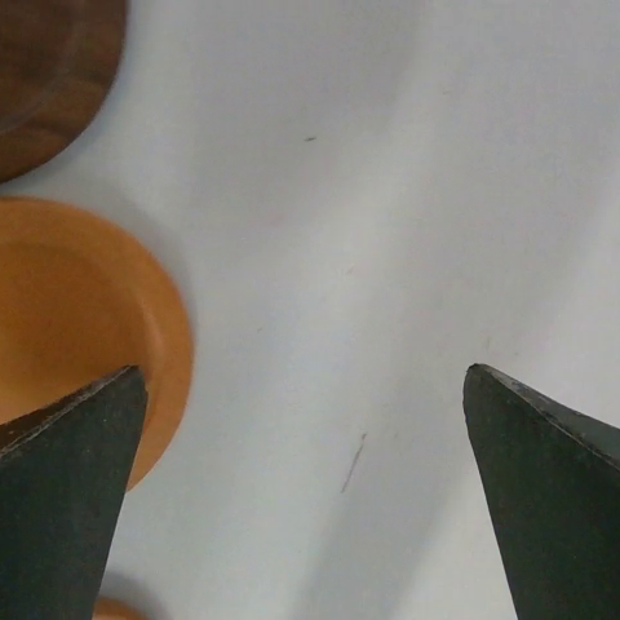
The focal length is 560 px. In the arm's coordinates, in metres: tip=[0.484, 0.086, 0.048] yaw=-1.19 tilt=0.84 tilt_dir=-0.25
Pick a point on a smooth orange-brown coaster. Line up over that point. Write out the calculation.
Smooth orange-brown coaster: pixel (3, 297)
Going straight down, the gripper lands at: (242, 345)
Offset right in the picture ≈ -0.066 m
Offset up in the picture ≈ 0.023 m
Picture right, in the arm's axes = (cos(yaw), sin(yaw)) = (cos(-1.19), sin(-1.19)) = (0.372, -0.928)
Picture up, in the arm's axes = (-sin(yaw), cos(yaw)) = (0.928, 0.372)
Move = offset right * picture right + offset up * picture up = -0.066 * (0.372, -0.928) + 0.023 * (0.928, 0.372) = (-0.003, 0.070) m
Goal = tip + move = (0.484, 0.086) + (-0.003, 0.070) = (0.481, 0.156) m
Distance to move = sqrt((-0.003)^2 + 0.070^2) = 0.070 m
Lined up to begin with (within 0.02 m)? 0.070 >= 0.02, so no
